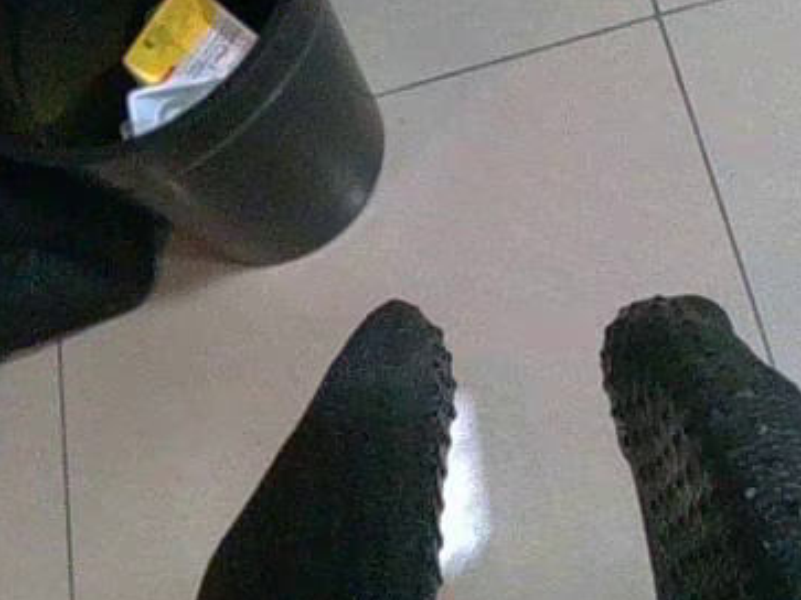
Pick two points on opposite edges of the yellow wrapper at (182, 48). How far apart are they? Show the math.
Actual span ≈ 10.3 cm
Edges: (127, 104), (223, 7)
Span in the image = √((223 − 127)² + (104 − 7)²) = 136 px
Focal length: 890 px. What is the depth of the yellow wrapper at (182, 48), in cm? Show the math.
Distance from the camera = focal length × actual span ÷ span in the image = 890 × 10.3 ÷ 136 = 67.4 cm
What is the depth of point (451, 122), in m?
0.76
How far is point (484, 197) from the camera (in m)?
0.73
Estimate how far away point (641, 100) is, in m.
0.73
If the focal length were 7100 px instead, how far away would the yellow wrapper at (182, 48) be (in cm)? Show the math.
Distance from the camera = focal length × actual span ÷ span in the image = 7100 × 10.3 ÷ 136 = 537.7 cm
